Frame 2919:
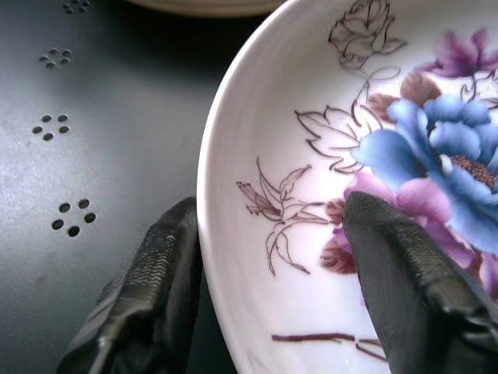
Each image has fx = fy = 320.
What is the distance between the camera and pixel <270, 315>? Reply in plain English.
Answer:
The photo places pixel <270, 315> at a depth of 95 millimetres.
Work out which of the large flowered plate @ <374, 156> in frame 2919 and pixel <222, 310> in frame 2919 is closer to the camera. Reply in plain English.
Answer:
Of the large flowered plate @ <374, 156> in frame 2919 and pixel <222, 310> in frame 2919, the one in front from the camera's view is pixel <222, 310> in frame 2919.
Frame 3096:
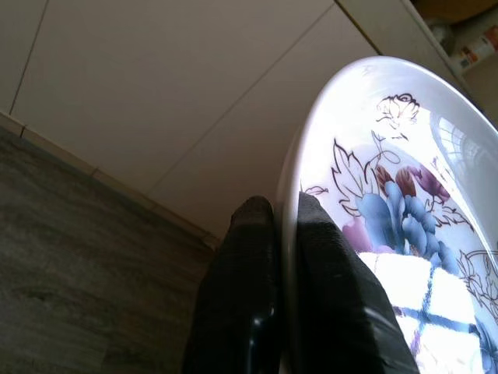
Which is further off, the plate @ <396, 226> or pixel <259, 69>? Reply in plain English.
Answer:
Out of the plate @ <396, 226> and pixel <259, 69>, the one further from the camera is pixel <259, 69>.
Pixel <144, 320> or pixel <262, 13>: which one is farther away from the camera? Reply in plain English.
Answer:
Comparing pixel <262, 13> and pixel <144, 320>, the more distant object is pixel <144, 320>.
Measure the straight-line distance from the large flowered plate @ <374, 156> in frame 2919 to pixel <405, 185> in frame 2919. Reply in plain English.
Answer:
The direct distance between the large flowered plate @ <374, 156> in frame 2919 and pixel <405, 185> in frame 2919 works out to 17 millimetres.
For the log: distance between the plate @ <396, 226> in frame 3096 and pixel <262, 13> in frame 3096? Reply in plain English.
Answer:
The actual distance between the plate @ <396, 226> in frame 3096 and pixel <262, 13> in frame 3096 is close to 542 millimetres.
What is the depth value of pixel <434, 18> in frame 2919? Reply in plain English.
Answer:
Pixel <434, 18> in frame 2919 appears at a camera distance of 125 millimetres.
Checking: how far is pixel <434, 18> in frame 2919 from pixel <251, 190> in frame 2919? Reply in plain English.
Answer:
In the real scene, pixel <434, 18> in frame 2919 and pixel <251, 190> in frame 2919 are separated by 101 millimetres, point to point.
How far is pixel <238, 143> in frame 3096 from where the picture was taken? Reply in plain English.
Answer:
The estimated depth of pixel <238, 143> in frame 3096 from the camera is 793 millimetres.
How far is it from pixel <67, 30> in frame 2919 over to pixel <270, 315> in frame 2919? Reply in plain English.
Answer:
Measured in 3D, the distance from pixel <67, 30> in frame 2919 to pixel <270, 315> in frame 2919 is 202 millimetres.
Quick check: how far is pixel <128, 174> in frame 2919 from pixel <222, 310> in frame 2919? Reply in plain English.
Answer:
distance from pixel <128, 174> in frame 2919 to pixel <222, 310> in frame 2919 is roughly 80 millimetres
